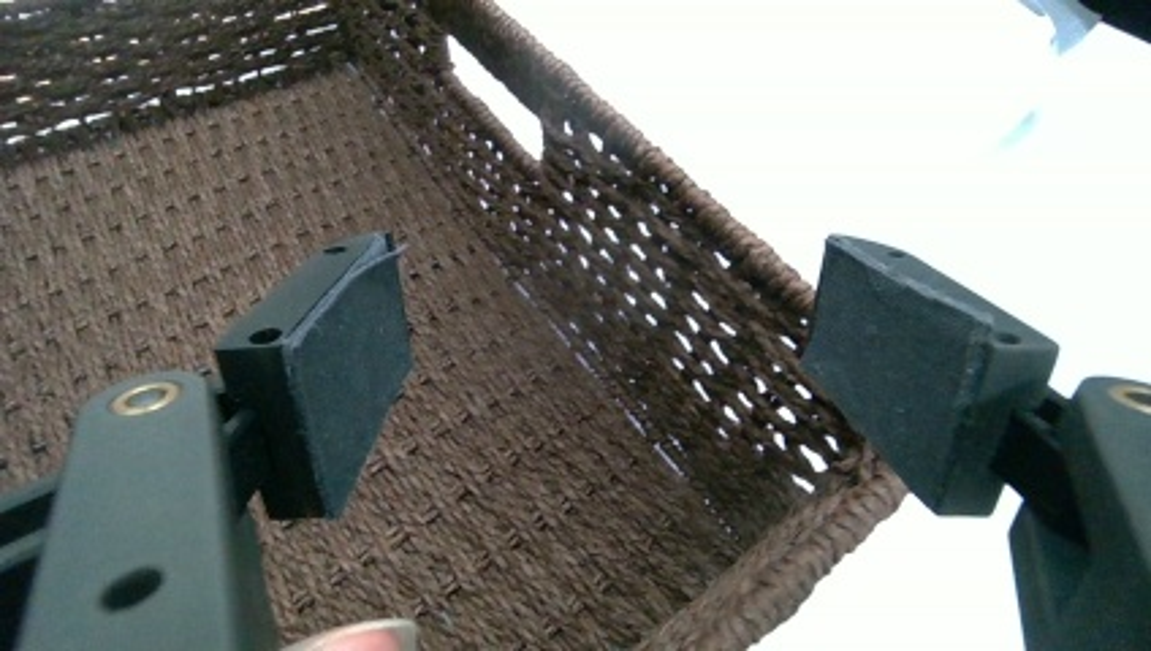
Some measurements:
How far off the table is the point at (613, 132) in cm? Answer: About 11.4 cm
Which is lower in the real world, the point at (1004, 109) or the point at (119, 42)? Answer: The point at (1004, 109)
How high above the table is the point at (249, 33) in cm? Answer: About 2.8 cm
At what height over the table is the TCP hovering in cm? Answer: About 13.9 cm
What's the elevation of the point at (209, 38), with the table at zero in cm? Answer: About 3.1 cm
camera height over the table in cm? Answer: About 22.4 cm
